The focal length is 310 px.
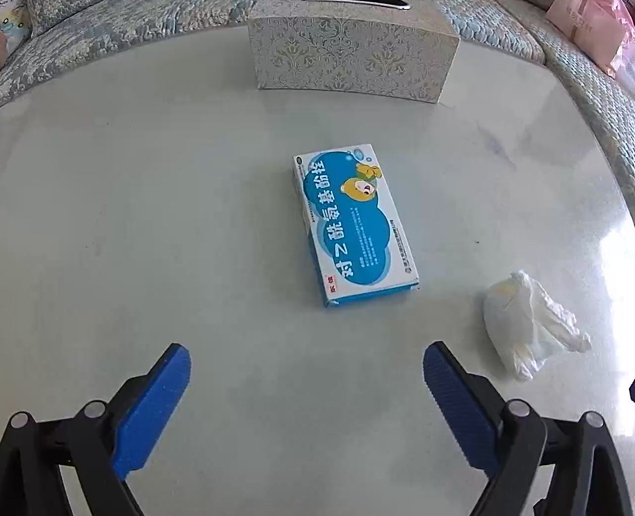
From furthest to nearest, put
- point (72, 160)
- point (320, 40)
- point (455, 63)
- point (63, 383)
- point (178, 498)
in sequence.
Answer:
point (455, 63)
point (72, 160)
point (320, 40)
point (63, 383)
point (178, 498)

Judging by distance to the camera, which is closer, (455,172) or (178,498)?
(178,498)

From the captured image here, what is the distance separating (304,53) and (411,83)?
106mm

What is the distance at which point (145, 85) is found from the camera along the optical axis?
0.932 ft

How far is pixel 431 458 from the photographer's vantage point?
0.161m

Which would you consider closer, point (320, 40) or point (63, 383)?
point (63, 383)

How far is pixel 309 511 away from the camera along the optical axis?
0.148 metres

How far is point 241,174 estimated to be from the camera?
0.768 feet

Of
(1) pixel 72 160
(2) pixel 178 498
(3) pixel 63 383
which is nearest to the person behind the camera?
(2) pixel 178 498

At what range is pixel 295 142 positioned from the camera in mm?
247

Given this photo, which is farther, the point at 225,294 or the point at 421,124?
the point at 421,124

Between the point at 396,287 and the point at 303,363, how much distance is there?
7.6 centimetres

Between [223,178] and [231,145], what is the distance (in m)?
0.035

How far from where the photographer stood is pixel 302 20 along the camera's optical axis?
0.198 metres

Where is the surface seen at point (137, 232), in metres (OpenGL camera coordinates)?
(-0.144, 0.021, -0.215)

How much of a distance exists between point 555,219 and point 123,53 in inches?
23.96

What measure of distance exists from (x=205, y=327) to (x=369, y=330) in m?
0.108

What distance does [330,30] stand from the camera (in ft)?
0.677

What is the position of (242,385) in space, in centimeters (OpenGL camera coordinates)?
(-4.7, -8.1, -17.8)

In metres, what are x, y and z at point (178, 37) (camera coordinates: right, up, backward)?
(-0.200, 0.326, -0.327)

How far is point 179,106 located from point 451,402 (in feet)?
1.087

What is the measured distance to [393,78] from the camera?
0.820ft

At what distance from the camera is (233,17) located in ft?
1.621
